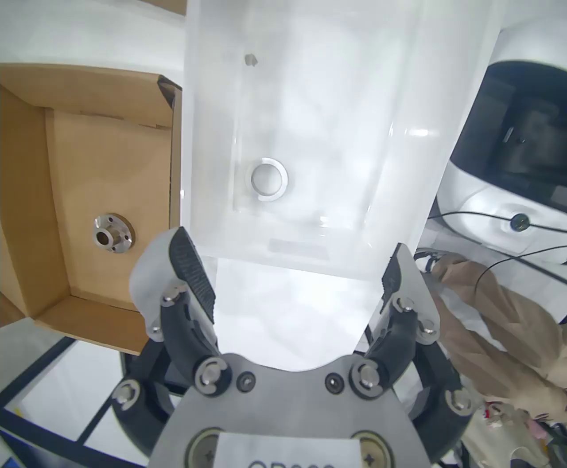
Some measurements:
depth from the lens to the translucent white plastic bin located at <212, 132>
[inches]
about 9.0 inches
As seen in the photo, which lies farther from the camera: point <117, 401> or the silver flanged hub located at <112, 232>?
the silver flanged hub located at <112, 232>
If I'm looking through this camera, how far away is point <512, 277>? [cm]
about 68.0 centimeters
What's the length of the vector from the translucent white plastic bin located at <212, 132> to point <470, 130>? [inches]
about 25.4 inches
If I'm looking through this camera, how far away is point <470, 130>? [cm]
about 51.1 centimeters
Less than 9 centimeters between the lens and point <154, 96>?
nope
